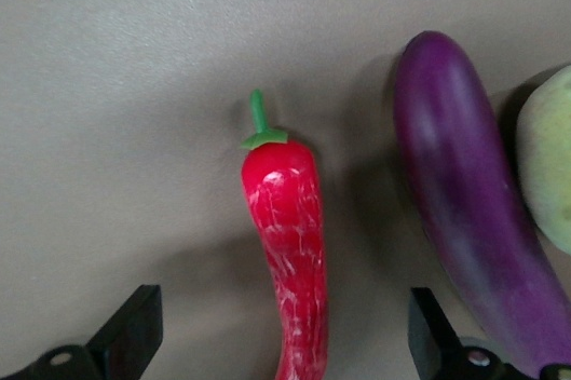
tool-frame up/down offset to the red chili at pixel x=286, y=247 (cm; positive means up): 2.0
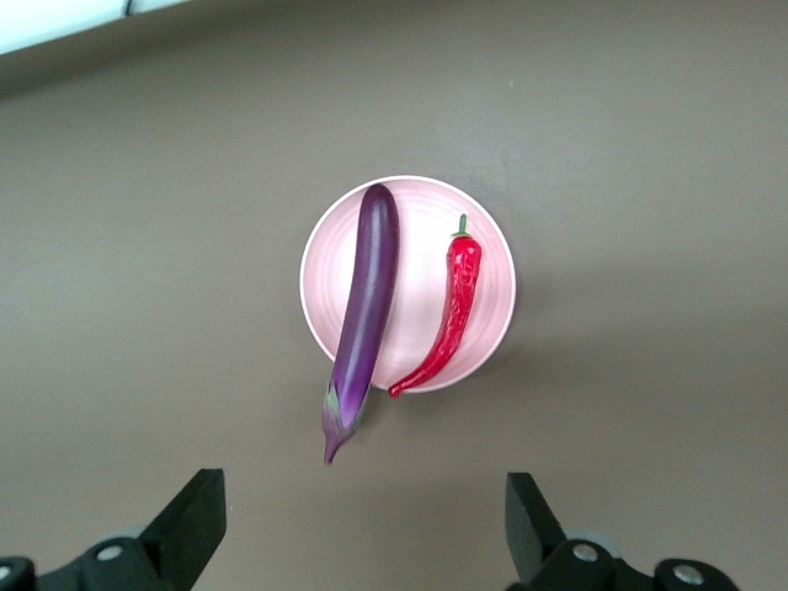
tool-frame up/down offset to the chili at pixel x=453, y=315 (cm; count up as positive): 2.6
